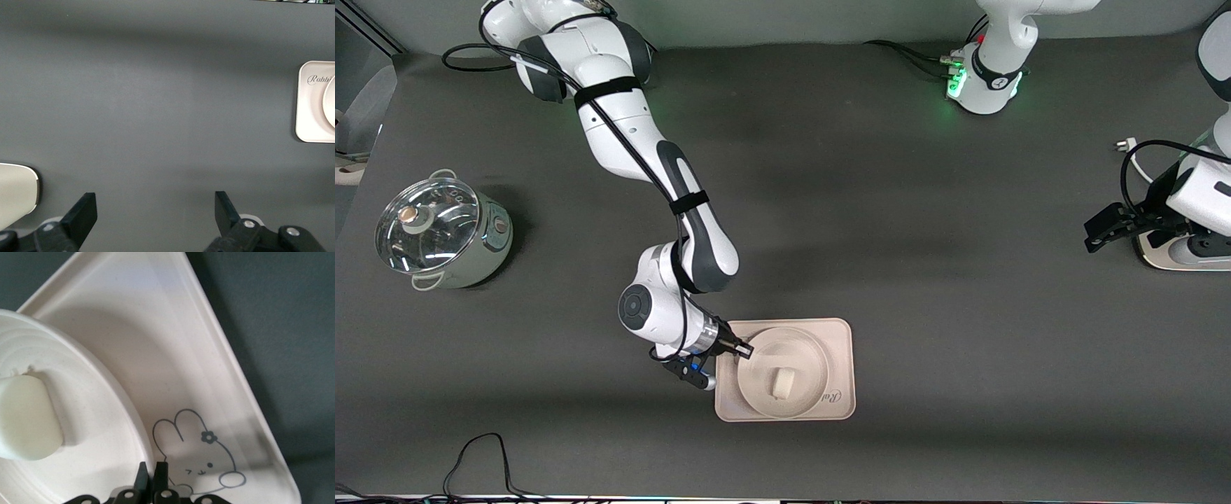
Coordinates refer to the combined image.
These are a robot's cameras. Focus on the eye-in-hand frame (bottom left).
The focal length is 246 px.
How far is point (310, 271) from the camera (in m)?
0.121
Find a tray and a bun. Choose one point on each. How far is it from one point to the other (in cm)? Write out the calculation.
Tray: at (169, 335), depth ≈ 15.2 cm
Bun: at (18, 418), depth ≈ 15.2 cm
Gap in the image plane ≈ 10.8 cm
Depth gap = 15.2 - 15.2 = 0.0 cm
Distance = sqrt(gap in the image plane^2 + depth gap^2) = sqrt(10.8^2 + 0.0^2) = 10.8 cm
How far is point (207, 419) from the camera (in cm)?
15.6
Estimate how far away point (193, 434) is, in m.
0.163
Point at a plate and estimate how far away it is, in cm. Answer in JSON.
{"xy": [103, 453], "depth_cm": 17.1}
